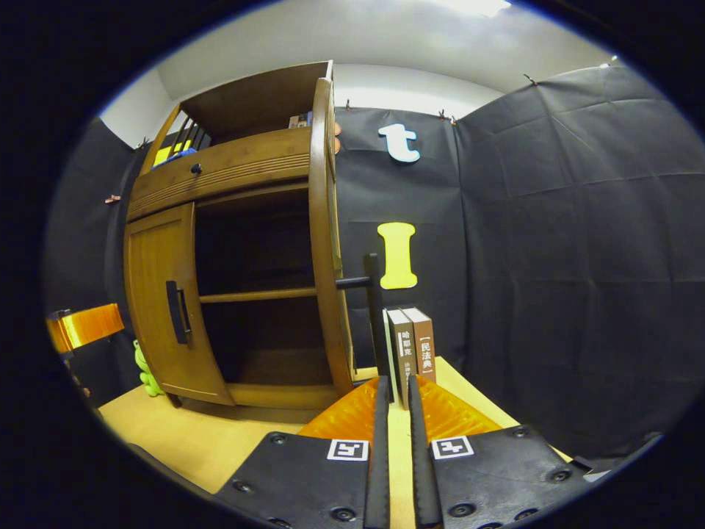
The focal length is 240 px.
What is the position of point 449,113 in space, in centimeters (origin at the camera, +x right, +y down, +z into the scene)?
(57.6, -114.3, 115.3)

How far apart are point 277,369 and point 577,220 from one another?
1.162 metres

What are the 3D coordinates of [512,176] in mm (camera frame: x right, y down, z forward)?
(665, -442, 774)

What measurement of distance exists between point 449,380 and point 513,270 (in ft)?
1.907

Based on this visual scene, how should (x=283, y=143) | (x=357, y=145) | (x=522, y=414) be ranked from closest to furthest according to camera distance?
(x=283, y=143)
(x=522, y=414)
(x=357, y=145)

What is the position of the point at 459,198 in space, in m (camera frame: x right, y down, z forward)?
(0.539, -0.397, 1.079)

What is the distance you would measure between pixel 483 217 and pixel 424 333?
0.787 m

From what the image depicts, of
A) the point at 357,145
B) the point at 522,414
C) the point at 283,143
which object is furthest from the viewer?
the point at 357,145

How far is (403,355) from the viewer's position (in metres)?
0.491

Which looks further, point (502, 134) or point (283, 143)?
point (502, 134)

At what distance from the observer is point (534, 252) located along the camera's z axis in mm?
709

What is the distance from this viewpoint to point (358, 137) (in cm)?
105.5

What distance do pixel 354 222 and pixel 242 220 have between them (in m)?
0.506

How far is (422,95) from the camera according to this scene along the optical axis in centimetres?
119.3

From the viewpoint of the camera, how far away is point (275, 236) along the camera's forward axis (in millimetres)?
820

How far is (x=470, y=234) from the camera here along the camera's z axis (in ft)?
3.408

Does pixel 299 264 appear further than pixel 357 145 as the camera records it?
No

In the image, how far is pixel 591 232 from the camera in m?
0.466

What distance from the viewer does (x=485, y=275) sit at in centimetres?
95.7

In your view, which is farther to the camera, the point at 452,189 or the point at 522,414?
the point at 452,189

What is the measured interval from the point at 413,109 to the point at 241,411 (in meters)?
1.835

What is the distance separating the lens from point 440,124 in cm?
111.1

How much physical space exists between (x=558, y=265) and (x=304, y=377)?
3.136 feet
